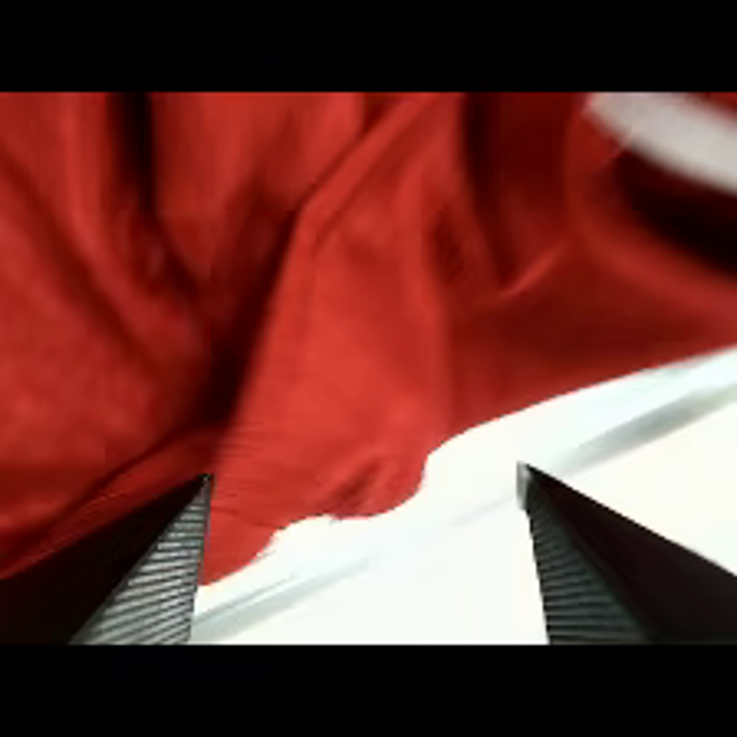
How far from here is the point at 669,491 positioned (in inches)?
14.64

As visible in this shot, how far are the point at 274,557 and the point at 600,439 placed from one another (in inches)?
5.96

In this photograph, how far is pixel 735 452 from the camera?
38.2cm

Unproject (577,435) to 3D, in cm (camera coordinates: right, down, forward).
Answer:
(10.0, 2.4, 33.8)

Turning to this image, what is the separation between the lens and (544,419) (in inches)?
12.94

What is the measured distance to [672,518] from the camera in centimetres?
37.9

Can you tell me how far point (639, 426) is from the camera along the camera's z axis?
35.1cm

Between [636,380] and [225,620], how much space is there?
198 millimetres

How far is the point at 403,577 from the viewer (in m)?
0.325

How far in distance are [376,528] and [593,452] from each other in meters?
0.105

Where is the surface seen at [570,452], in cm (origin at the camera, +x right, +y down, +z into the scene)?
(9.7, 3.1, 34.0)

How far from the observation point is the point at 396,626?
1.090 ft

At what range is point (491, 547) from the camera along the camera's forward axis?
33.9 centimetres

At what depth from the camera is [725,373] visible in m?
0.362

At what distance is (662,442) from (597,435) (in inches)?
1.56

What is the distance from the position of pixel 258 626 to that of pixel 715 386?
0.231m

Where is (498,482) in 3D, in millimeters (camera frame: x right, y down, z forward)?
(64, 42, 329)

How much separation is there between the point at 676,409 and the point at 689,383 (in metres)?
0.013
